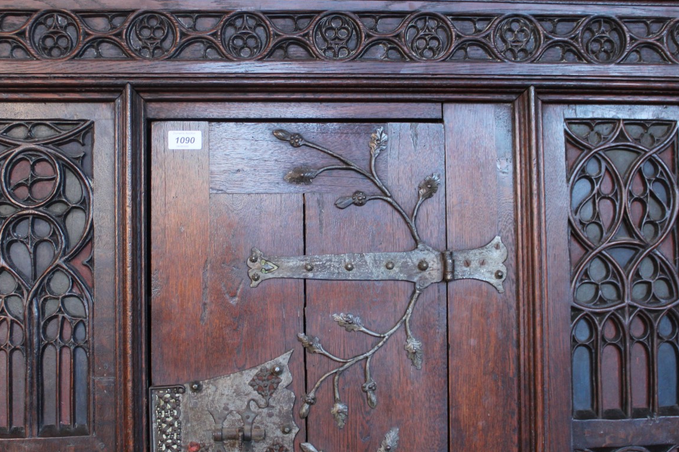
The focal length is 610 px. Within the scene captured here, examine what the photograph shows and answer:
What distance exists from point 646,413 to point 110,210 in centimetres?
129

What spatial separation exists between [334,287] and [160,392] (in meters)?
0.45

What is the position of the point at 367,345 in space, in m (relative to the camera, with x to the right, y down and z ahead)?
(0.06, 0.27, 1.38)

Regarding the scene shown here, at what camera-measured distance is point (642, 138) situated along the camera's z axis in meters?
1.42

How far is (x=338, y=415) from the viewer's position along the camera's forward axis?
1.36 meters

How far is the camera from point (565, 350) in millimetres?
1370

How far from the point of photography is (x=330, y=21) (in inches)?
52.7

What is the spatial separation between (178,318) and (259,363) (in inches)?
8.2

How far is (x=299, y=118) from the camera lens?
138cm

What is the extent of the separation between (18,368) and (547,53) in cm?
136

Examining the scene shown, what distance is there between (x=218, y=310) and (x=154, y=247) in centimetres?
20

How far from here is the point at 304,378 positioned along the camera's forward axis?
4.48ft

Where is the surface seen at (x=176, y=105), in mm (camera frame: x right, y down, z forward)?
(-368, -271, 1363)

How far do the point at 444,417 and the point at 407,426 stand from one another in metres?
0.09

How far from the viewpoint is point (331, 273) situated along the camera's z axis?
4.49ft

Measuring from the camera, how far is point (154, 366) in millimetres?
1339

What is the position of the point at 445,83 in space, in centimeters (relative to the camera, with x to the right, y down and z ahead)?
(23, -32, 135)

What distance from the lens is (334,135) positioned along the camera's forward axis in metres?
1.39
